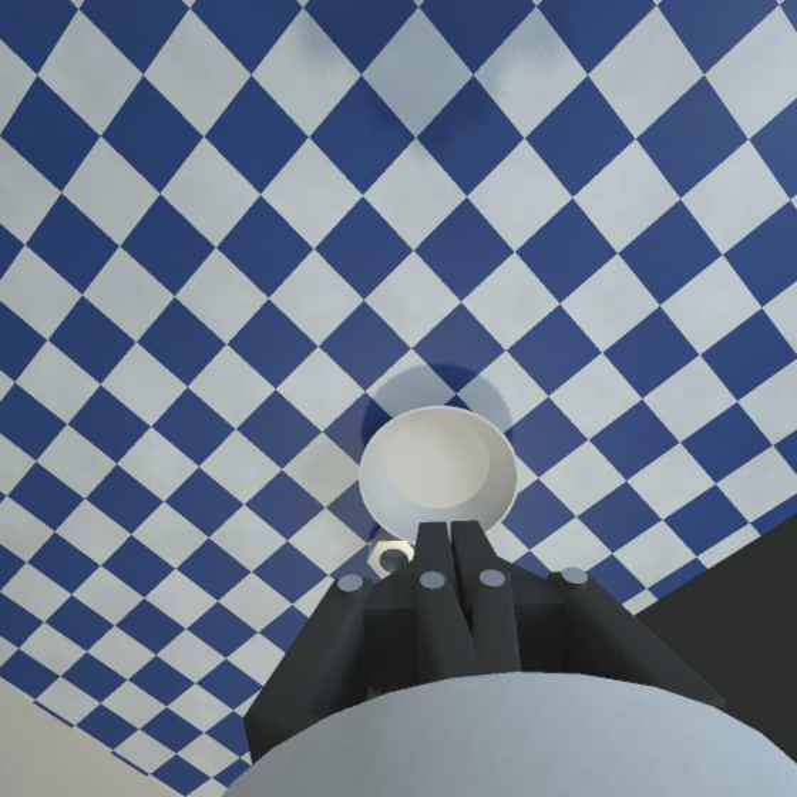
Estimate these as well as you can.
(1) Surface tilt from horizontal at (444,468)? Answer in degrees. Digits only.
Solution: 0
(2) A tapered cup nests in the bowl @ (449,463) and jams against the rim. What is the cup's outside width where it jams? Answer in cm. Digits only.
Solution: 9.4
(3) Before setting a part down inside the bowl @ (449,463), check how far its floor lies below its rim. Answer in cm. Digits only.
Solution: 2.2
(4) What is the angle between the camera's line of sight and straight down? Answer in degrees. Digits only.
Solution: 20
